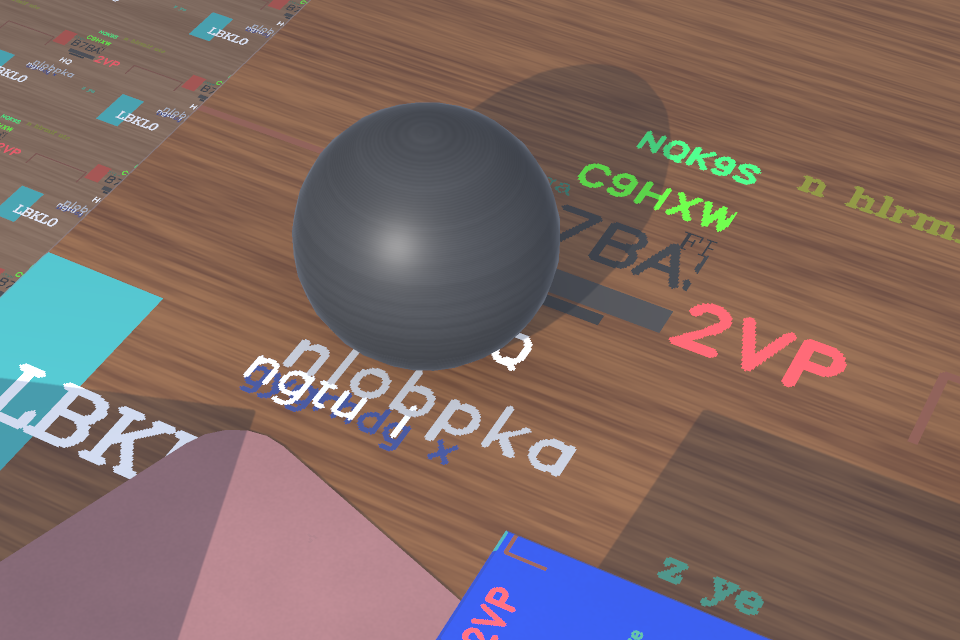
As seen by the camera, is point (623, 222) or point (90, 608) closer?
point (90, 608)

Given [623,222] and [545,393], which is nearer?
[545,393]

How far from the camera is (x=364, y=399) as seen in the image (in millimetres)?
386

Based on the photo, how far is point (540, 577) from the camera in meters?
0.284

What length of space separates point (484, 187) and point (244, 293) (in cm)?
7.8

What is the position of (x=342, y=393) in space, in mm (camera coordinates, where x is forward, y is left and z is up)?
(387, 30, -16)

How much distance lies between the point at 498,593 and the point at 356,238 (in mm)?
98

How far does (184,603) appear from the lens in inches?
13.64

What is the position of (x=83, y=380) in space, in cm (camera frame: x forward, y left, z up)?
(38.9, 8.6, -1.3)

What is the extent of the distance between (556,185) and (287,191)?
0.065 meters

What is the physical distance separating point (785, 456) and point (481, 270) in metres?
0.077

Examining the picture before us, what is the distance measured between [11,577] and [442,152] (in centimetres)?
11.9

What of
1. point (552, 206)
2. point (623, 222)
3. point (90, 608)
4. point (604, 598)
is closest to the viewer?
point (604, 598)

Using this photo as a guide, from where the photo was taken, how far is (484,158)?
36.0 centimetres

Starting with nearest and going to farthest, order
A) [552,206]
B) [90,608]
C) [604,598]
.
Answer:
[604,598], [90,608], [552,206]

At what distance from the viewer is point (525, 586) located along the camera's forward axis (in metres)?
0.283

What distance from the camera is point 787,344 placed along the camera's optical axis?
15.72 inches

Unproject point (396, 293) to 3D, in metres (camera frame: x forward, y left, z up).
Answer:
(0.356, 0.017, 0.005)

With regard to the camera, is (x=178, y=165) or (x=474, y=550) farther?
(x=178, y=165)

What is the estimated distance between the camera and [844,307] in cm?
40.8

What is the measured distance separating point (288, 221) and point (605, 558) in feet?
0.400

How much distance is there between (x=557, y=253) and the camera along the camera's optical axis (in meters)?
0.376

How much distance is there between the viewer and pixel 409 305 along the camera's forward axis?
0.357 m
